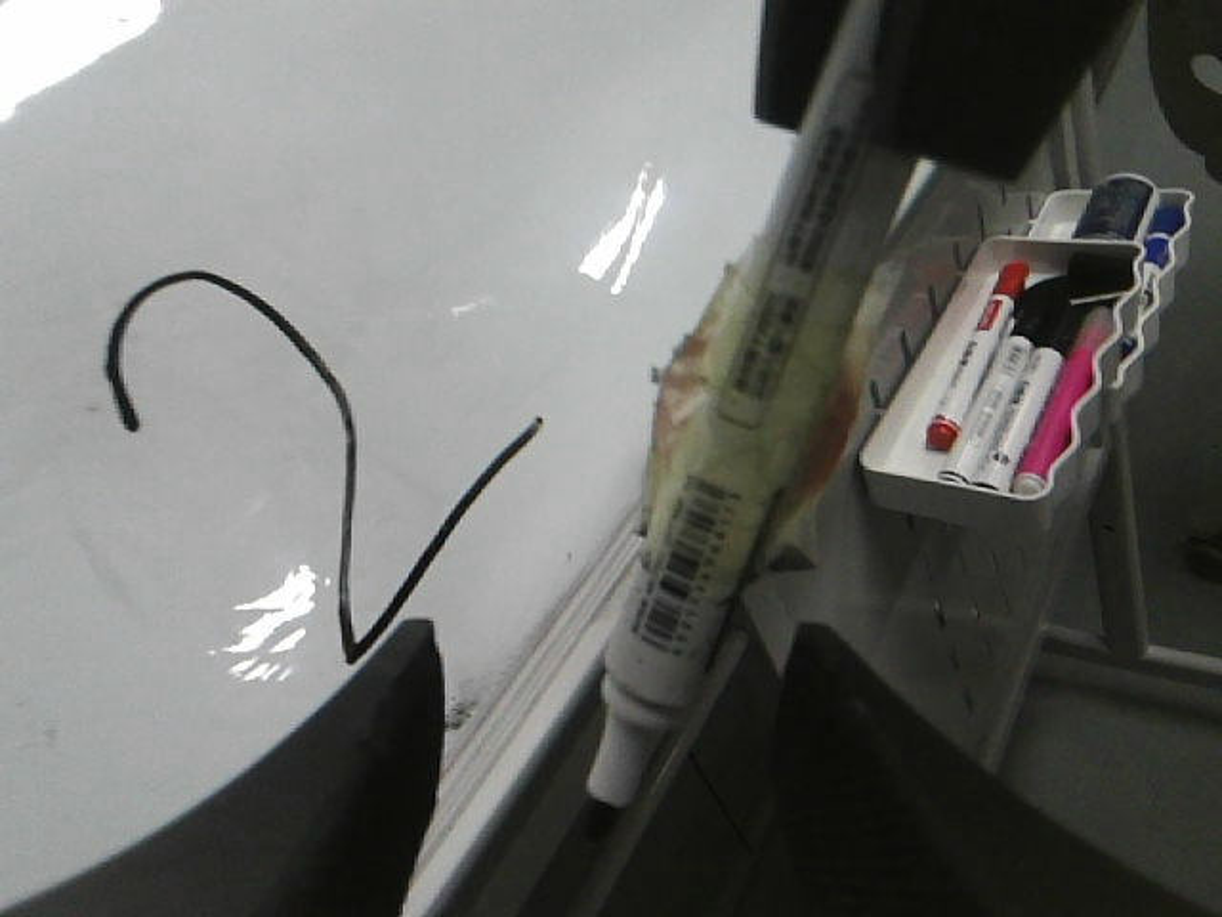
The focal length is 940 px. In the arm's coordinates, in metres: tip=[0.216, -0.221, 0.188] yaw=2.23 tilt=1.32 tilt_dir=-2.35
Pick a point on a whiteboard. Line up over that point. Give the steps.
Whiteboard: at (382, 172)
Spot straight below the gripper: (608, 688)
Gap right in the picture ≈ -0.063 m
Gap up in the picture ≈ 0.183 m
Picture right, in the arm's axes = (cos(yaw), sin(yaw)) = (cos(2.23), sin(2.23)) = (-0.612, 0.790)
Picture up, in the arm's axes = (-sin(yaw), cos(yaw)) = (-0.790, -0.612)
Move = gap right * picture right + gap up * picture up = -0.063 * (-0.612, 0.790) + 0.183 * (-0.790, -0.612) = (-0.106, -0.162) m
Target = tip + move = (0.216, -0.221) + (-0.106, -0.162) = (0.110, -0.383) m
Distance to move = sqrt((-0.106)^2 + (-0.162)^2) = 0.194 m
Lined up already (within 0.02 m)? 0.194 >= 0.02, so no
